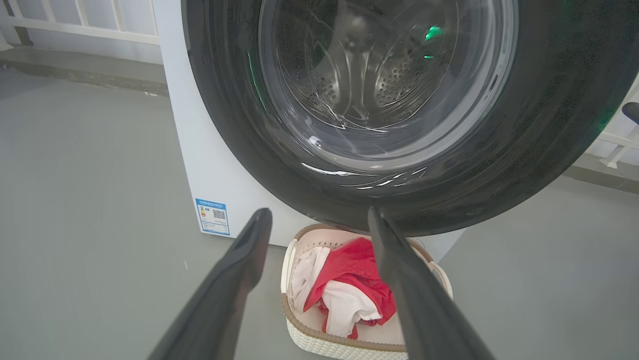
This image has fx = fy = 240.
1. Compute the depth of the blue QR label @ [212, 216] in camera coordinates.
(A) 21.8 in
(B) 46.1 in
A
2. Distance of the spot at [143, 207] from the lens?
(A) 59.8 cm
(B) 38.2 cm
A
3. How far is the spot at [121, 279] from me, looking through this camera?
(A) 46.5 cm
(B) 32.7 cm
A
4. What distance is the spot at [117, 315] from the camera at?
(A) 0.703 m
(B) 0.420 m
B
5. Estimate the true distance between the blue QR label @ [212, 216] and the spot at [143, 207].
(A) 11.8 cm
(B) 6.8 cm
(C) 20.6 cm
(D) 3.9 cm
C
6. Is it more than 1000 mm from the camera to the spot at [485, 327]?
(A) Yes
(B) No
B
